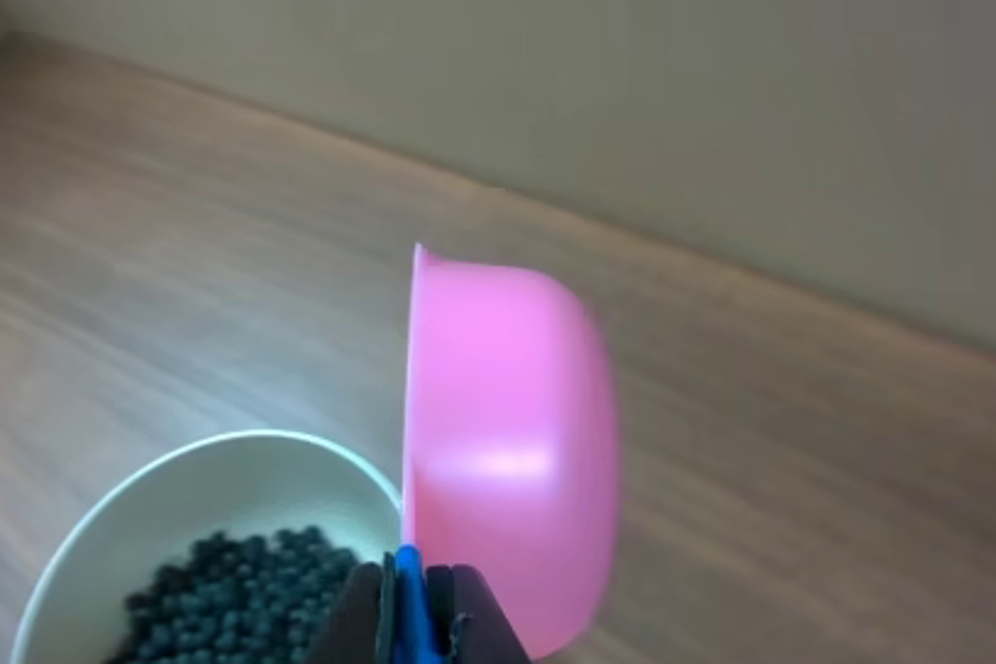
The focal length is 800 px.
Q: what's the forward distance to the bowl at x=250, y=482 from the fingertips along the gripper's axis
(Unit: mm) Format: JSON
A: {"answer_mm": 231}
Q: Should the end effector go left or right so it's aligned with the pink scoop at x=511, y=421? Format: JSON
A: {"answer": "right"}
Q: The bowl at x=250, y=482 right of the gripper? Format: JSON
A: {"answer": false}
